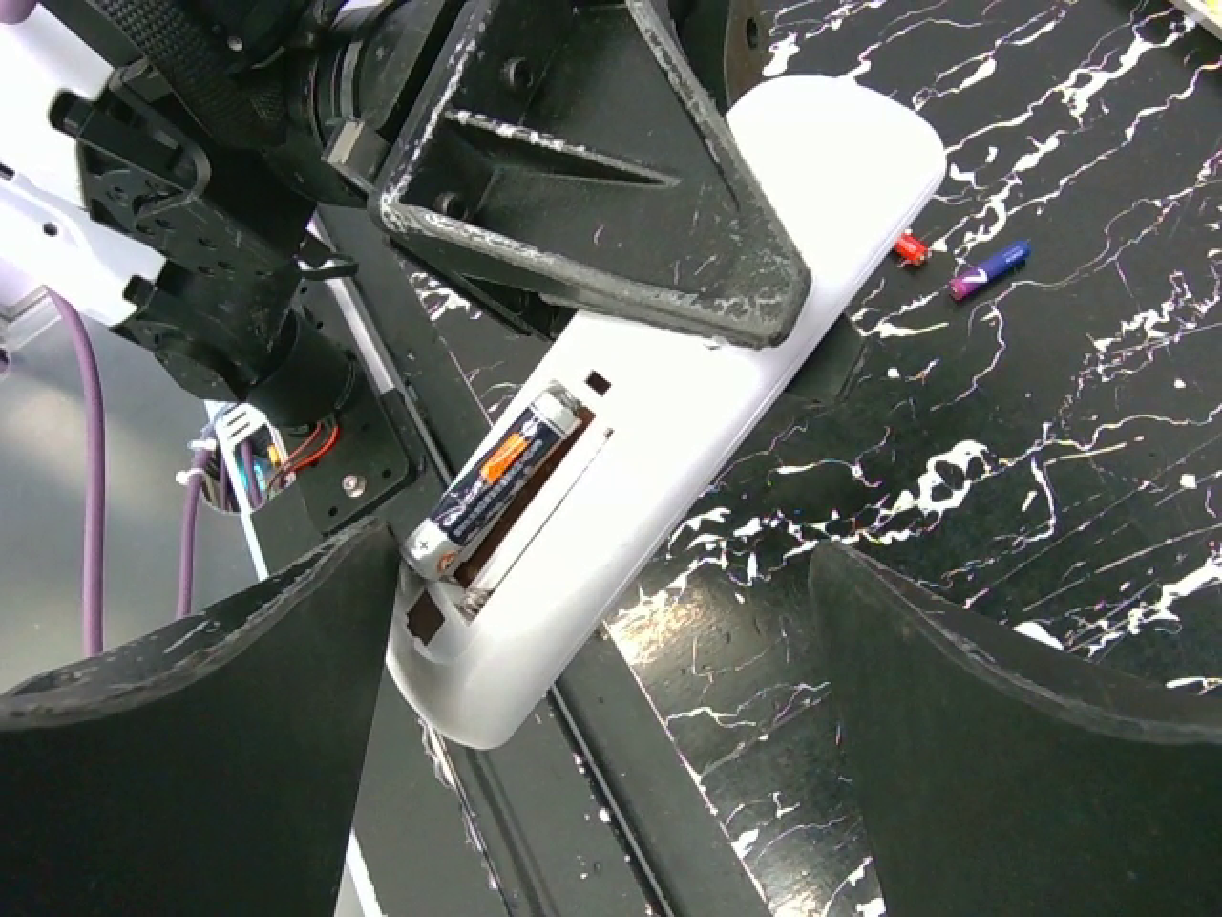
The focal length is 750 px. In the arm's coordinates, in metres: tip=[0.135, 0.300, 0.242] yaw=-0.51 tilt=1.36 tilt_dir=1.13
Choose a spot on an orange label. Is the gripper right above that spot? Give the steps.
Orange label: at (503, 459)
Spot straight below the gripper: (609, 564)
Error right in the picture ≈ -0.013 m
Error up in the picture ≈ 0.016 m
Picture right, in the arm's axes = (cos(yaw), sin(yaw)) = (cos(-0.51), sin(-0.51)) = (0.873, -0.488)
Picture up, in the arm's axes = (-sin(yaw), cos(yaw)) = (0.488, 0.873)
Move = error right × picture right + error up × picture up = -0.013 × (0.873, -0.488) + 0.016 × (0.488, 0.873) = (-0.004, 0.020) m
Target = tip + move = (0.135, 0.300) + (-0.004, 0.020) = (0.131, 0.320) m
Distance to move = √((-0.004)² + 0.020²) = 0.02040 m
Lined up (within 0.02 m)? 0.02040 ≥ 0.02, so no
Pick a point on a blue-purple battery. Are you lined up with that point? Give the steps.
Blue-purple battery: at (1012, 256)
Spot straight below the gripper: (609, 564)
Error right in the picture ≈ 0.149 m
Error up in the picture ≈ 0.221 m
Picture right, in the arm's axes = (cos(yaw), sin(yaw)) = (cos(-0.51), sin(-0.51)) = (0.873, -0.488)
Picture up, in the arm's axes = (-sin(yaw), cos(yaw)) = (0.488, 0.873)
Move = error right × picture right + error up × picture up = 0.149 × (0.873, -0.488) + 0.221 × (0.488, 0.873) = (0.238, 0.120) m
Target = tip + move = (0.135, 0.300) + (0.238, 0.120) = (0.373, 0.420) m
Distance to move = √(0.238² + 0.120²) = 0.267 m
Lined up (within 0.02 m)? 0.267 ≥ 0.02, so no
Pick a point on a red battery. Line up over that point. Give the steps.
Red battery: at (919, 256)
Spot straight below the gripper: (609, 564)
Error right in the picture ≈ 0.106 m
Error up in the picture ≈ 0.233 m
Picture right, in the arm's axes = (cos(yaw), sin(yaw)) = (cos(-0.51), sin(-0.51)) = (0.873, -0.488)
Picture up, in the arm's axes = (-sin(yaw), cos(yaw)) = (0.488, 0.873)
Move = error right × picture right + error up × picture up = 0.106 × (0.873, -0.488) + 0.233 × (0.488, 0.873) = (0.206, 0.152) m
Target = tip + move = (0.135, 0.300) + (0.206, 0.152) = (0.341, 0.452) m
Distance to move = √(0.206² + 0.152²) = 0.256 m
Lined up already (within 0.02 m)? 0.256 ≥ 0.02, so no
